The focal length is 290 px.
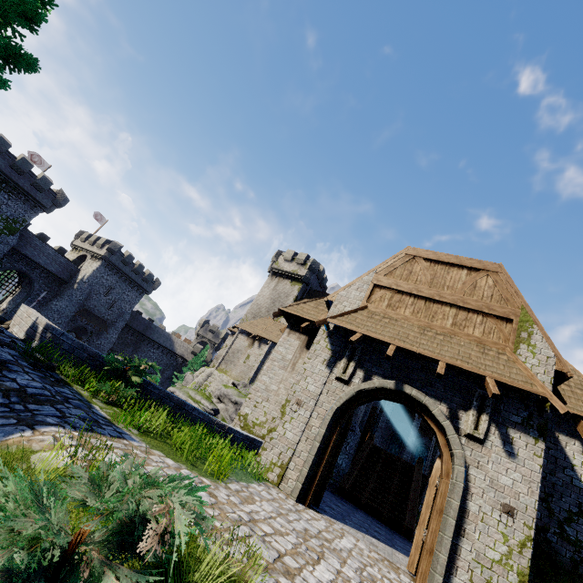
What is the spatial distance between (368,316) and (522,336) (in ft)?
14.1

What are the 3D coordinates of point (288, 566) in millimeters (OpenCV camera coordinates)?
(-41, 3500, 3715)

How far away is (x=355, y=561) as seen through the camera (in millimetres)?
5461

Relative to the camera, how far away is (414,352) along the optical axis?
8180mm

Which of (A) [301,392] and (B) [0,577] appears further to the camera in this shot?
(A) [301,392]

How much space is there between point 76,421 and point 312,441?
5966mm

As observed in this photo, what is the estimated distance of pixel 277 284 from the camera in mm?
42969

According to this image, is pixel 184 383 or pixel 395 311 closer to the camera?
pixel 395 311

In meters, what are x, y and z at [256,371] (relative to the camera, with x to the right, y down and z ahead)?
(-3.94, 8.96, 32.75)

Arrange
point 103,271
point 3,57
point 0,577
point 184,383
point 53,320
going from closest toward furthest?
point 0,577 → point 3,57 → point 184,383 → point 53,320 → point 103,271

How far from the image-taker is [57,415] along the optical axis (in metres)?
4.33

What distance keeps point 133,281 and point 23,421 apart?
52.2m

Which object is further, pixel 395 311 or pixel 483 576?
pixel 395 311

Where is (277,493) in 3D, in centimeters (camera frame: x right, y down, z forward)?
(-35, 504, 728)

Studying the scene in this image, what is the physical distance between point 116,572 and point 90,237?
58.6 meters

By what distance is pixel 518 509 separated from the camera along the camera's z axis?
21.1ft

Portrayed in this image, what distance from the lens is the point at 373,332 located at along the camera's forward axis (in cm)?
892

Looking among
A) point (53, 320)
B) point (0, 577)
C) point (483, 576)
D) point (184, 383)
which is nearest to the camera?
point (0, 577)

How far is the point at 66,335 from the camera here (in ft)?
27.8

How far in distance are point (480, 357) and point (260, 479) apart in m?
6.70

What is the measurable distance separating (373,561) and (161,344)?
56394mm

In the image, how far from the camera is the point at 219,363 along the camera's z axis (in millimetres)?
34688

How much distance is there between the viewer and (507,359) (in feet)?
26.1
